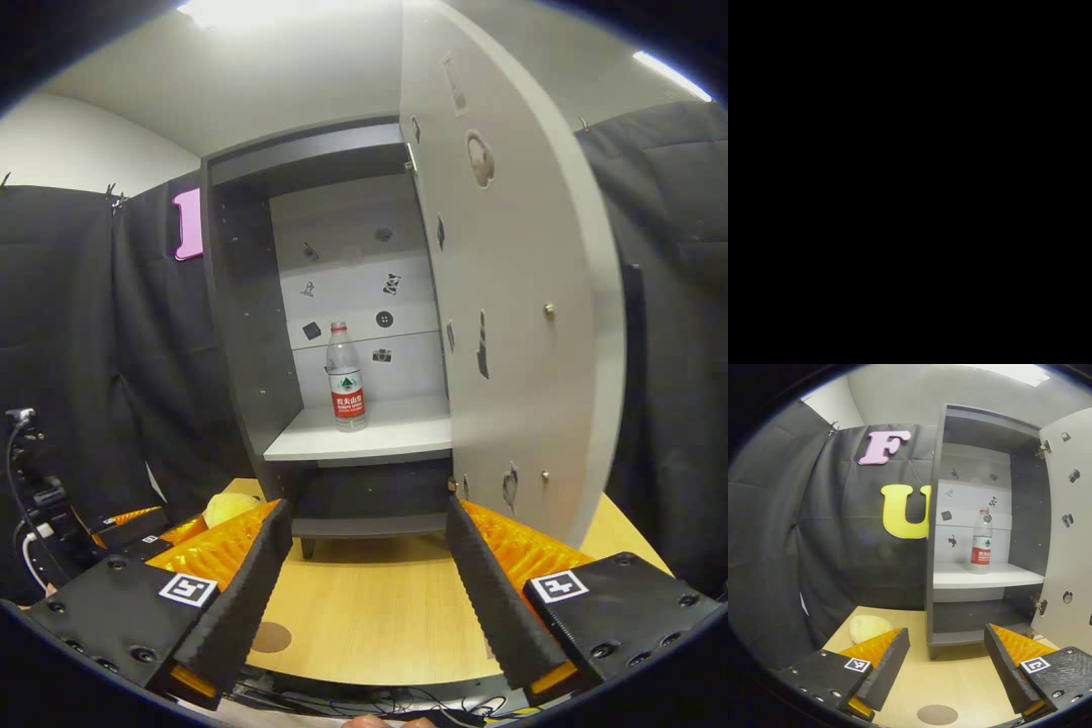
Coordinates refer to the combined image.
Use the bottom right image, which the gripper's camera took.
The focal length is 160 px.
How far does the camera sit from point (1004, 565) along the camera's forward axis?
1.881ft

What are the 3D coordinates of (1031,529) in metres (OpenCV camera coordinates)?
(0.434, -0.073, 0.465)

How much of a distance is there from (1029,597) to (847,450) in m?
1.286

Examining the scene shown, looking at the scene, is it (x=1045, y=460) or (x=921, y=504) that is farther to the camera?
(x=921, y=504)

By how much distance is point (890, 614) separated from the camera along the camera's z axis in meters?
0.788

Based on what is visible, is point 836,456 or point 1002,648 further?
point 836,456

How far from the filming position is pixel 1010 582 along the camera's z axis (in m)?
0.376

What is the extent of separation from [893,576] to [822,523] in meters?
0.517

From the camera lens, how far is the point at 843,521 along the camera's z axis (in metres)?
0.810

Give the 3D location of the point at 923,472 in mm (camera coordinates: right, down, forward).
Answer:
(53, -463, 807)

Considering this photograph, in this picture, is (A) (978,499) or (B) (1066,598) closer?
(B) (1066,598)

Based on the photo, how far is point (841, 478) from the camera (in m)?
0.807

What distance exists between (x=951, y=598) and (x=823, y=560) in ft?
2.362

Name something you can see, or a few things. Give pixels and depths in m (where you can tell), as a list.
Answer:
- shelf (978, 576): 0.450 m
- table (948, 678)

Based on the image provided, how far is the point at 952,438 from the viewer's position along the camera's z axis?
54.7 cm

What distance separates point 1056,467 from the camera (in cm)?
27.8

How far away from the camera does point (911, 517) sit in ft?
2.630

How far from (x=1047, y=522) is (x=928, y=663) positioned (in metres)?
0.684
